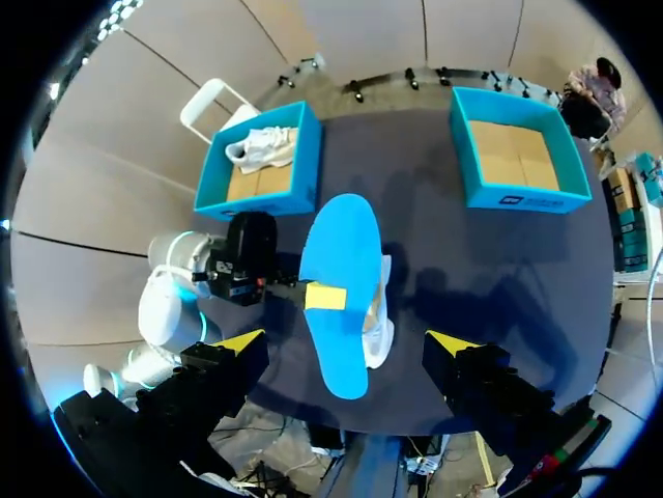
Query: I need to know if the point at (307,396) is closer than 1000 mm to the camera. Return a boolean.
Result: True
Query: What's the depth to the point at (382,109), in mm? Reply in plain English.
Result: It's about 1422 mm away.
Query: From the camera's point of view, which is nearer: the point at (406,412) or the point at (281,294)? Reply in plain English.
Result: The point at (281,294) is nearer the lens.
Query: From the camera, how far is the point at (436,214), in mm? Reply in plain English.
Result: Roughly 510 mm from the viewpoint.
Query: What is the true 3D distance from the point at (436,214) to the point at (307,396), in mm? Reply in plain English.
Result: About 624 mm.
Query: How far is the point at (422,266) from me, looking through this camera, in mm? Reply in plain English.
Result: 507 mm from the camera.
